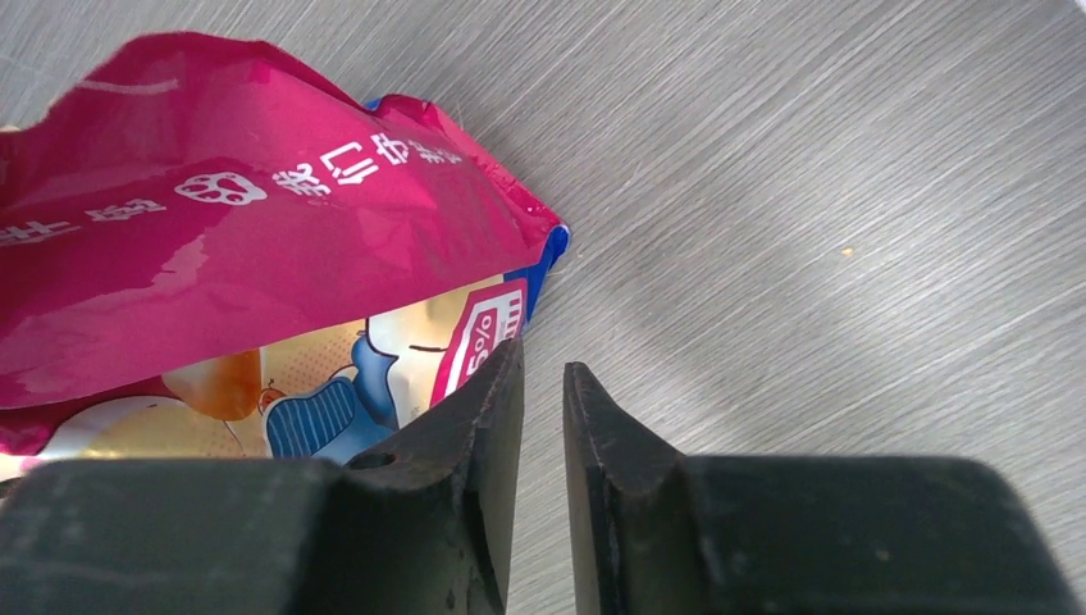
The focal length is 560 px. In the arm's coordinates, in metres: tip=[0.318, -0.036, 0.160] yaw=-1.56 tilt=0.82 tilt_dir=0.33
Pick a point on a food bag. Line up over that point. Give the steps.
Food bag: pixel (281, 253)
Going straight down, the gripper lands at: (534, 371)
Gap right in the image: about -0.064 m
Gap up in the image: about 0.032 m
Image right, in the arm's axes = (cos(yaw), sin(yaw)) = (cos(-1.56), sin(-1.56)) = (0.011, -1.000)
Image up, in the arm's axes = (-sin(yaw), cos(yaw)) = (1.000, 0.011)
Move = gap right * image right + gap up * image up = -0.064 * (0.011, -1.000) + 0.032 * (1.000, 0.011) = (0.031, 0.064) m
Goal = tip + move = (0.318, -0.036) + (0.031, 0.064) = (0.349, 0.028) m
Length of the move = sqrt(0.031^2 + 0.064^2) = 0.071 m
Already lined up (within 0.02 m)? 0.071 >= 0.02, so no
